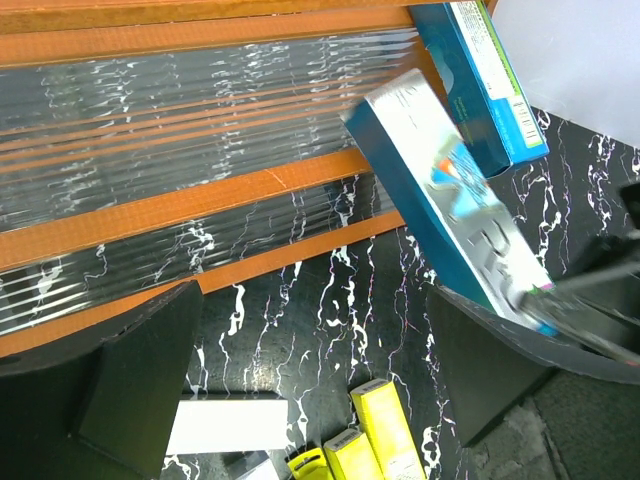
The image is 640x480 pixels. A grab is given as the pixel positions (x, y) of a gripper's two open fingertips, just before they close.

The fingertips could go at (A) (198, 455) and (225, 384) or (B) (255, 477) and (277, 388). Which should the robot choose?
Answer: A

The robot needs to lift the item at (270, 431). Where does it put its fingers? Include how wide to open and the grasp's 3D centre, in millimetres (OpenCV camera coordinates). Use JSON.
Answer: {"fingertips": [[219, 454], [220, 384]], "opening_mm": 64, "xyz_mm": [-98, 169, 374]}

